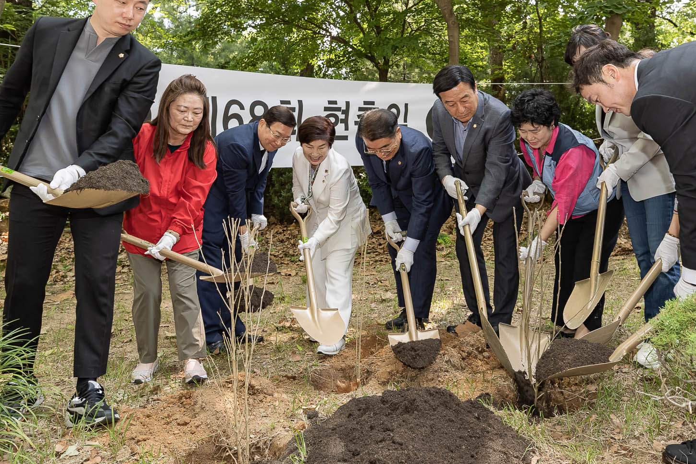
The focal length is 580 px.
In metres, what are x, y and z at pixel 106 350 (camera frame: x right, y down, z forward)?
(-1.12, 0.54, 2.90)

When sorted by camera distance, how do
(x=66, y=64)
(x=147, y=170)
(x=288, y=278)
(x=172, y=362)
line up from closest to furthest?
(x=66, y=64) → (x=147, y=170) → (x=172, y=362) → (x=288, y=278)

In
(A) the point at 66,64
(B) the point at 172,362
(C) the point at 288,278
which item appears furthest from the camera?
(C) the point at 288,278

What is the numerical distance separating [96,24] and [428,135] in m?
4.29

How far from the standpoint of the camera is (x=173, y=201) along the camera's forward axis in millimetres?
3204

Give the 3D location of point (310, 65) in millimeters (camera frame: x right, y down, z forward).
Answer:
(-492, -2282, 7701)

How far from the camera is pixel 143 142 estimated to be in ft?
10.5

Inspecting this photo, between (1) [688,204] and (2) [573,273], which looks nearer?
(1) [688,204]

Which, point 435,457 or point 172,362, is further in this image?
point 172,362

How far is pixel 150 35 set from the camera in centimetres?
1292

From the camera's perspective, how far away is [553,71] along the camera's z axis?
26.3ft

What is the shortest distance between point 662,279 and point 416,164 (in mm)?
1626

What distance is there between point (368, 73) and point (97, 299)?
695cm

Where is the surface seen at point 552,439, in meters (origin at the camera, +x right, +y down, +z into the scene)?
(0.91, 0.91, 2.58)

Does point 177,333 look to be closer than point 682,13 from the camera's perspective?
Yes

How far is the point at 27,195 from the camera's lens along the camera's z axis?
2674 mm

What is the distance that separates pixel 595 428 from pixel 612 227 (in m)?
1.50

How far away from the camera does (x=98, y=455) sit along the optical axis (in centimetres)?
266

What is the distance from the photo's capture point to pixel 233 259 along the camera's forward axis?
2365 millimetres

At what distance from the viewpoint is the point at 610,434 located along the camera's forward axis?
2.60 m

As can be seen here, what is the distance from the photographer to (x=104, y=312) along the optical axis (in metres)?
2.84

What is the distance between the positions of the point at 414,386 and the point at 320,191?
4.55 ft

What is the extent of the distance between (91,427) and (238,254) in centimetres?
173
